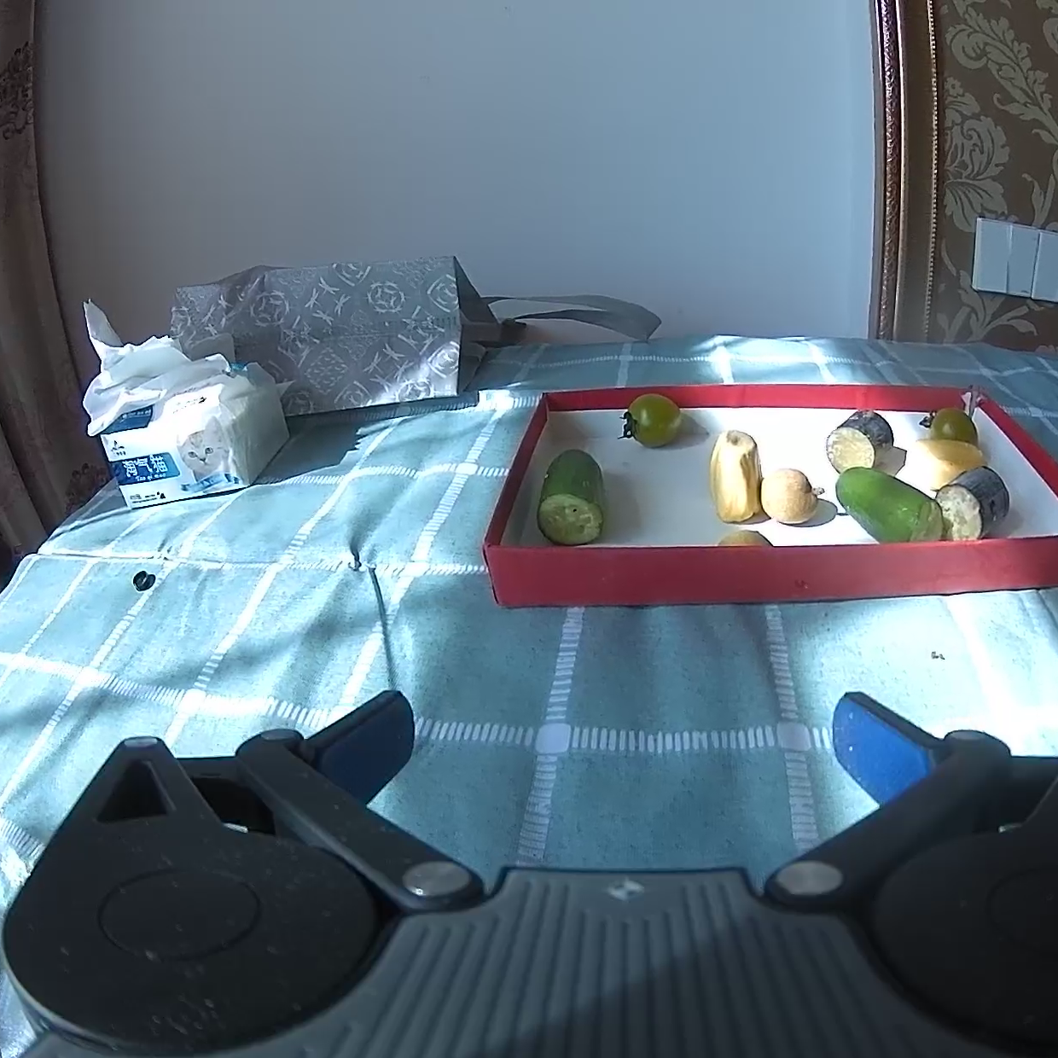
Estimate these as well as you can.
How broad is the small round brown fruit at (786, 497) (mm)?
Roughly 30 mm
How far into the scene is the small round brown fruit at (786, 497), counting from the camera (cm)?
Roughly 32 cm
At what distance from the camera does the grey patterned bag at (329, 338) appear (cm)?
Roughly 48 cm
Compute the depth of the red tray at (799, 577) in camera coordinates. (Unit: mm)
Roughly 271 mm
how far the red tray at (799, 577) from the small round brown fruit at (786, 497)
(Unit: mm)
Roughly 62 mm
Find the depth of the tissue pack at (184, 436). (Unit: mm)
Roughly 374 mm
